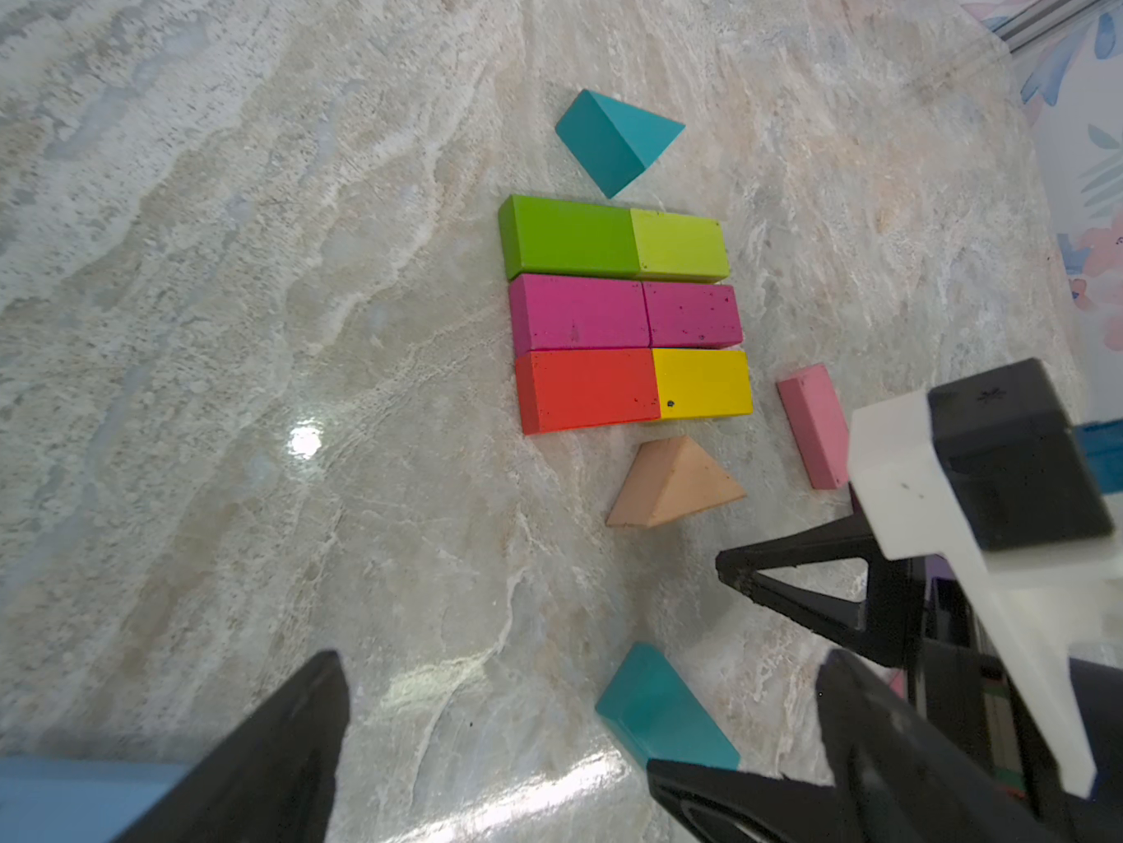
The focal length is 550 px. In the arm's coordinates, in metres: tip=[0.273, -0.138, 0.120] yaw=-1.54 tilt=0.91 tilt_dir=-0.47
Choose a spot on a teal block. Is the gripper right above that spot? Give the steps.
Teal block: at (656, 717)
Spot straight below the gripper: (413, 607)
Offset right in the picture ≈ 0.091 m
Offset up in the picture ≈ -0.041 m
Picture right, in the arm's axes = (cos(yaw), sin(yaw)) = (cos(-1.54), sin(-1.54)) = (0.031, -1.000)
Picture up, in the arm's axes = (-sin(yaw), cos(yaw)) = (1.000, 0.031)
Move = offset right × picture right + offset up × picture up = 0.091 × (0.031, -1.000) + (-0.041) × (1.000, 0.031) = (-0.038, -0.092) m
New position = tip + move = (0.273, -0.138) + (-0.038, -0.092) = (0.235, -0.230) m
Distance to move = √((-0.038)² + (-0.092)²) = 0.100 m
Lined up (within 0.02 m)? 0.100 ≥ 0.02, so no
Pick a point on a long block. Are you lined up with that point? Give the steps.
Long block: at (584, 388)
Spot straight below the gripper: (413, 607)
Offset right in the picture ≈ 0.057 m
Offset up in the picture ≈ 0.073 m
Picture right, in the arm's axes = (cos(yaw), sin(yaw)) = (cos(-1.54), sin(-1.54)) = (0.031, -1.000)
Picture up, in the arm's axes = (-sin(yaw), cos(yaw)) = (1.000, 0.031)
Move = offset right × picture right + offset up × picture up = 0.057 × (0.031, -1.000) + 0.073 × (1.000, 0.031) = (0.075, -0.055) m
New position = tip + move = (0.273, -0.138) + (0.075, -0.055) = (0.348, -0.193) m
Distance to move = √(0.075² + (-0.055)²) = 0.093 m
Lined up (within 0.02 m)? 0.093 ≥ 0.02, so no
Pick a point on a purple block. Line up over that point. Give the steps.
Purple block: at (693, 316)
Spot straight below the gripper: (413, 607)
Offset right in the picture ≈ 0.118 m
Offset up in the picture ≈ 0.113 m
Picture right, in the arm's axes = (cos(yaw), sin(yaw)) = (cos(-1.54), sin(-1.54)) = (0.031, -1.000)
Picture up, in the arm's axes = (-sin(yaw), cos(yaw)) = (1.000, 0.031)
Move = offset right × picture right + offset up × picture up = 0.118 × (0.031, -1.000) + 0.113 × (1.000, 0.031) = (0.117, -0.114) m
New position = tip + move = (0.273, -0.138) + (0.117, -0.114) = (0.390, -0.252) m
Distance to move = √(0.117² + (-0.114)²) = 0.163 m
Lined up already (within 0.02 m)? 0.163 ≥ 0.02, so no
